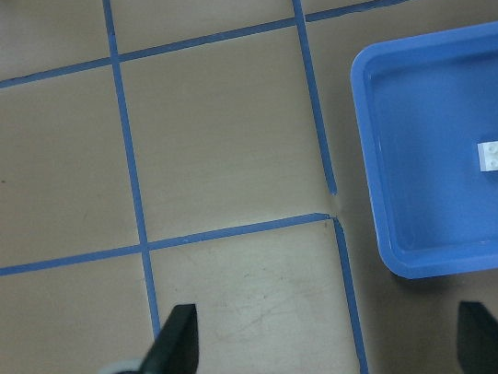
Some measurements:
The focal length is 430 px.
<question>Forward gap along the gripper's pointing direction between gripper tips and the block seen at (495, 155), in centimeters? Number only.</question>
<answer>32.1</answer>
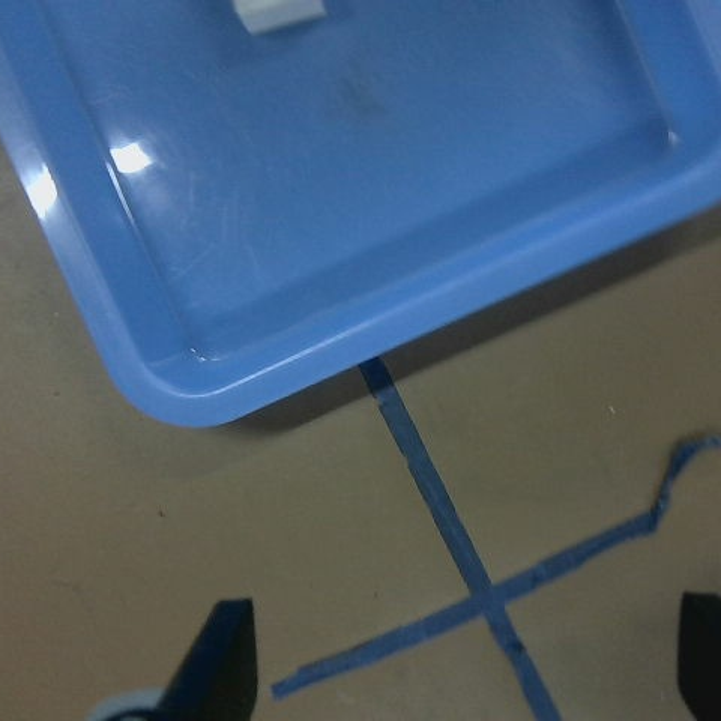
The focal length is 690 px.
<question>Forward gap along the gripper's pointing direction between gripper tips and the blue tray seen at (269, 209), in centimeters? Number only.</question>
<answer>14.2</answer>
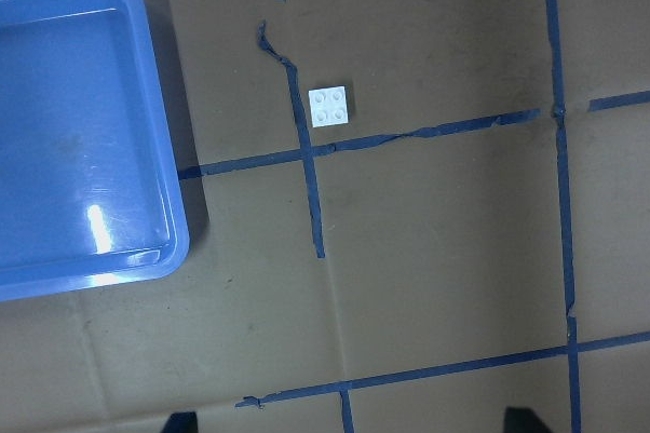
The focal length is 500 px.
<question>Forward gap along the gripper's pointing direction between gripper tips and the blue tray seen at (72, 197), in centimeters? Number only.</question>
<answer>31.8</answer>
